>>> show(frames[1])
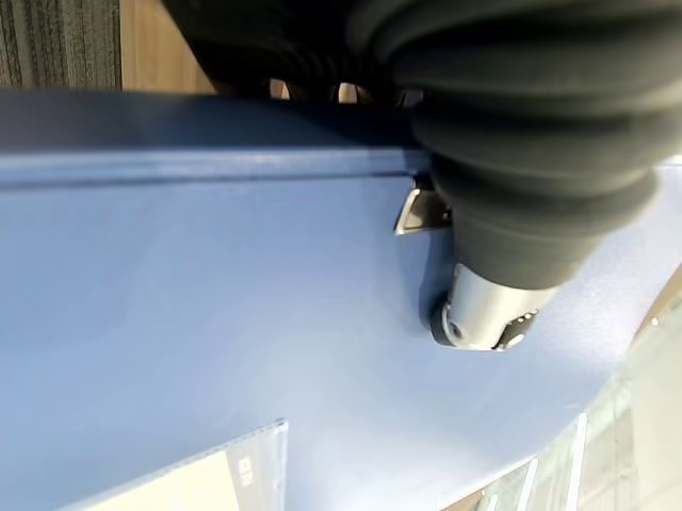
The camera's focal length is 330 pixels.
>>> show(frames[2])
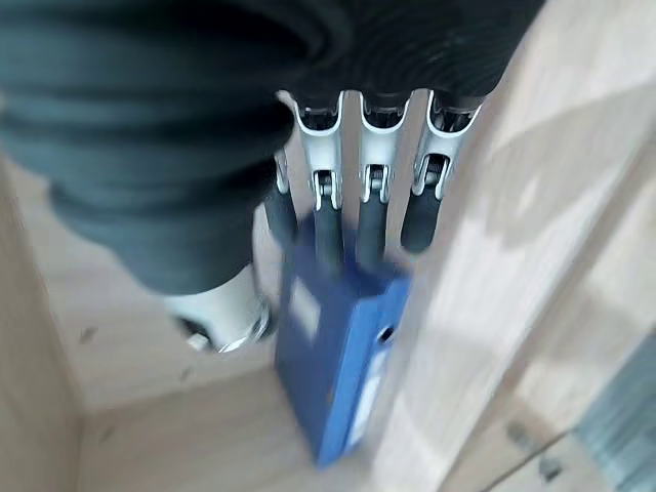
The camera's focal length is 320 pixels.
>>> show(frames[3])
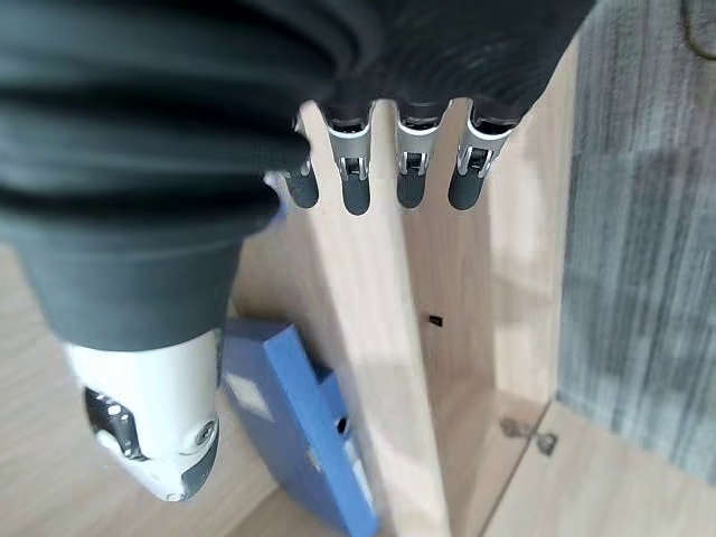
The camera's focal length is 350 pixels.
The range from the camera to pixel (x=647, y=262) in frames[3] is 56.0 cm.
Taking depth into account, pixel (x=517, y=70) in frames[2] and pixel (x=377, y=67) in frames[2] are 25.7 cm apart.
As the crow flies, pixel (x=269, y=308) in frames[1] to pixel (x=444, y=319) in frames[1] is 4.9 cm.
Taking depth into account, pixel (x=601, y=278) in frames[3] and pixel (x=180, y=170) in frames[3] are 73.3 cm apart.
